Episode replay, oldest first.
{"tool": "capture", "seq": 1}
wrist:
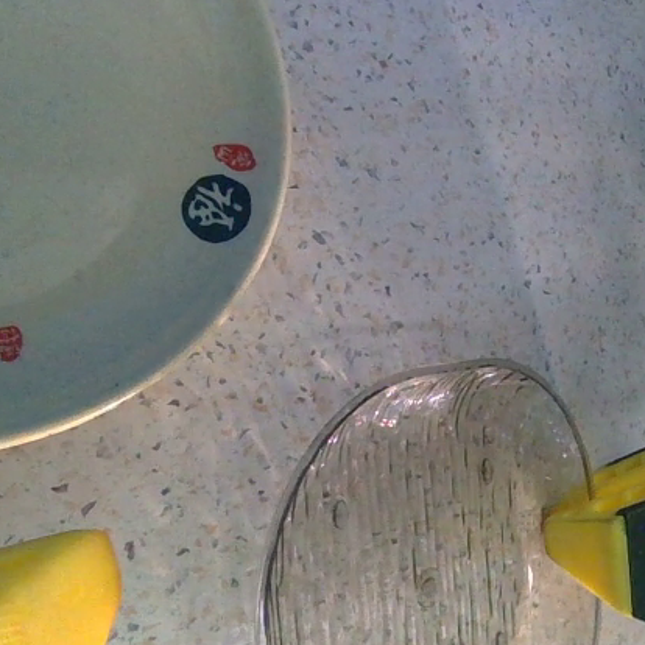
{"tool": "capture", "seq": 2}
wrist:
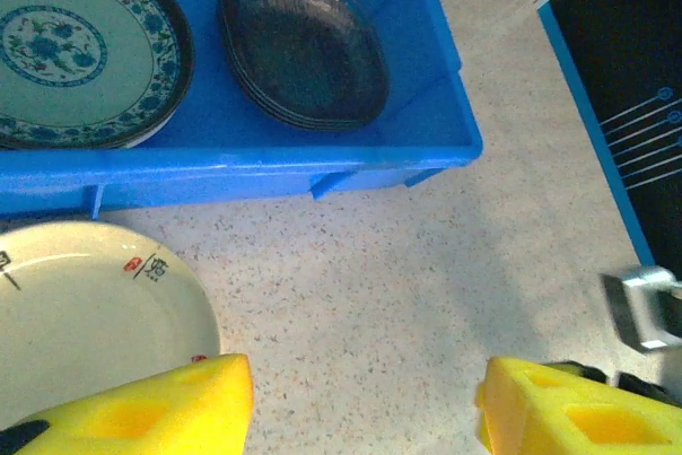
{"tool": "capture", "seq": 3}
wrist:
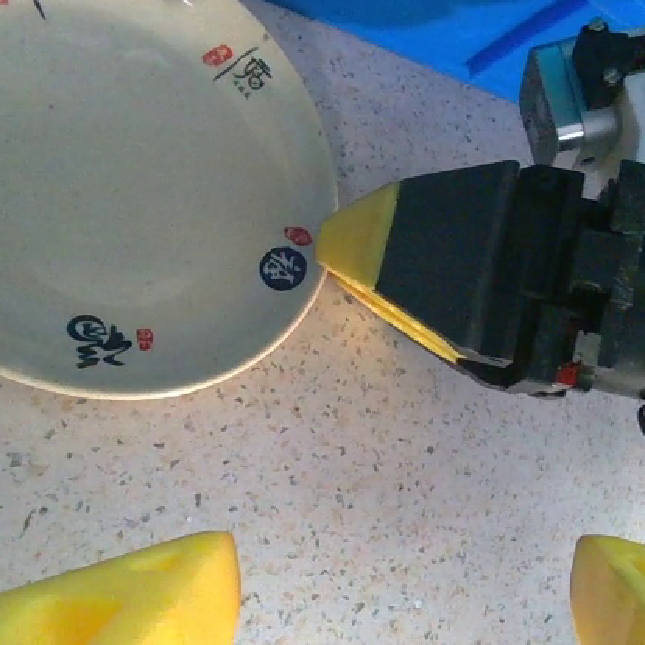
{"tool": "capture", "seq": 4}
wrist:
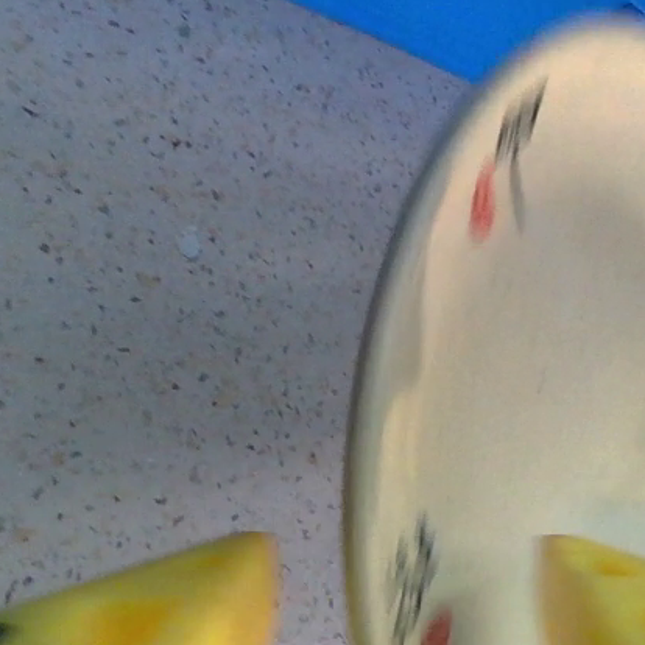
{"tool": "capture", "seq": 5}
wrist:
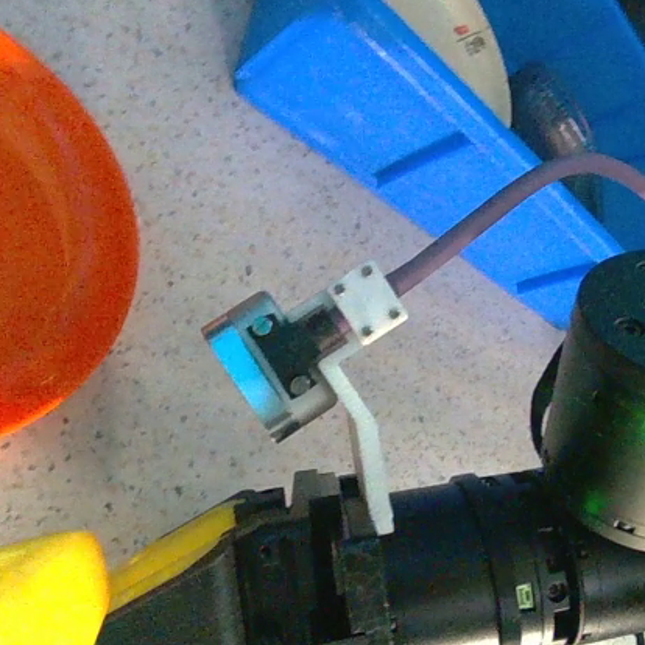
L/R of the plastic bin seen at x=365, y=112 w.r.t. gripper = left
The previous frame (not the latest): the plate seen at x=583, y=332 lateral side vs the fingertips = right
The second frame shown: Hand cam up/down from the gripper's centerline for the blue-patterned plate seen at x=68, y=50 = up
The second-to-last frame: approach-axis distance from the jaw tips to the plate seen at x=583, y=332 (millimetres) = 45
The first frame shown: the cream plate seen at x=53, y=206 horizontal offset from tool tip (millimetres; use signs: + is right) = -79
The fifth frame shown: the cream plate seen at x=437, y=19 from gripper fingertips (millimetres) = 392
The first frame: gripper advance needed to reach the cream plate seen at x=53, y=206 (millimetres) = 65
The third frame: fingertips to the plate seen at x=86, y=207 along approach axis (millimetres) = 117
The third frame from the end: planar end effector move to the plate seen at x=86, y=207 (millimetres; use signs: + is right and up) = [-100, 26]
